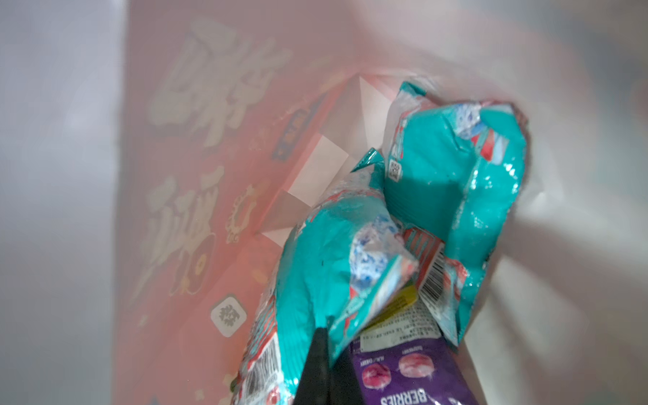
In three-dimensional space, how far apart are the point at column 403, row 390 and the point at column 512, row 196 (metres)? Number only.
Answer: 0.107
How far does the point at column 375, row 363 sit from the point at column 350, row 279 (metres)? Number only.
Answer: 0.087
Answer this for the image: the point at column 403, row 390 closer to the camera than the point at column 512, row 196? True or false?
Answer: false
